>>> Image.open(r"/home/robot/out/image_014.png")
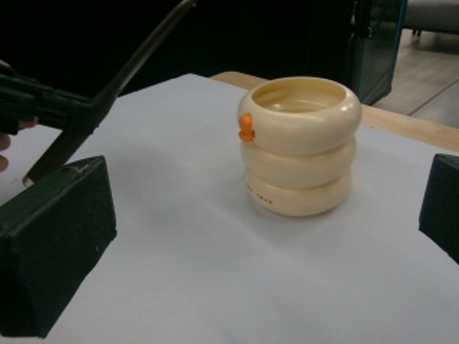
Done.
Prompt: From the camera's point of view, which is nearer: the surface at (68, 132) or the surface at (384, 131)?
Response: the surface at (68, 132)

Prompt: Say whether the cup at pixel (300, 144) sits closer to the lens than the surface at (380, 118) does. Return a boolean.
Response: true

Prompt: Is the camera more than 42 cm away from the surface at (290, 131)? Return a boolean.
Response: false

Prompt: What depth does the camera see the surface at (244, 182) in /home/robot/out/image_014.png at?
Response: 32.7 cm

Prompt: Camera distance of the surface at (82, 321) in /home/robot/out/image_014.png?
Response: 21.9 cm

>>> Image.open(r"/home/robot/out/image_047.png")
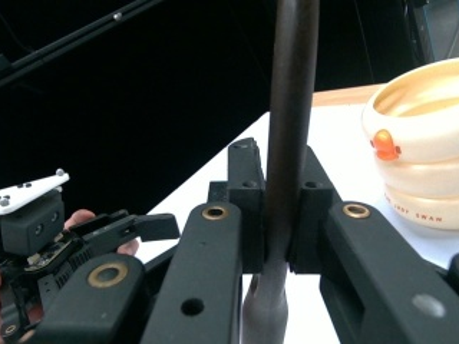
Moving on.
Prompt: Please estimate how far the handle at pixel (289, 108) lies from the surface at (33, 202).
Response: 24.7 cm

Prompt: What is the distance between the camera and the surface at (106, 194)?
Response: 116.7 cm

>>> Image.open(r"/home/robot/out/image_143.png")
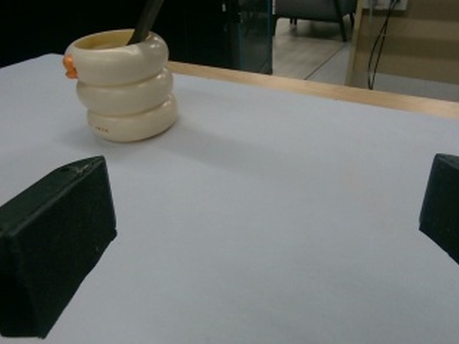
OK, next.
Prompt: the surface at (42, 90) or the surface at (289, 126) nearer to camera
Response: the surface at (289, 126)

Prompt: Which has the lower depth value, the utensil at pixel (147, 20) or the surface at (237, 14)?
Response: the utensil at pixel (147, 20)

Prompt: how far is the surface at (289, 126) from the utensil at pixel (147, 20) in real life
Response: 18.2 cm

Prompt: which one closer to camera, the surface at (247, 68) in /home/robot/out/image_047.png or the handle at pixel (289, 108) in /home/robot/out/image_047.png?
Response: the handle at pixel (289, 108) in /home/robot/out/image_047.png

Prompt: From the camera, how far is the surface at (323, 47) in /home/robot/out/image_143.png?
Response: 295.2 cm

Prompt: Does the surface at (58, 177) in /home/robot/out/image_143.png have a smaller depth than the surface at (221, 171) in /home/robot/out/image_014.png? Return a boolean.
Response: true

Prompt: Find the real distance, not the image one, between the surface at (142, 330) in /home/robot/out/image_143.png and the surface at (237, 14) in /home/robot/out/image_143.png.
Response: 162.4 cm

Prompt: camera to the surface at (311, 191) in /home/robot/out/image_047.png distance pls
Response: 8.0 cm

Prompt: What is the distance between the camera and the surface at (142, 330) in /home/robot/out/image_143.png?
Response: 18.0 cm

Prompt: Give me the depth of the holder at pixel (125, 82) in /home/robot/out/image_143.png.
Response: 30.9 cm

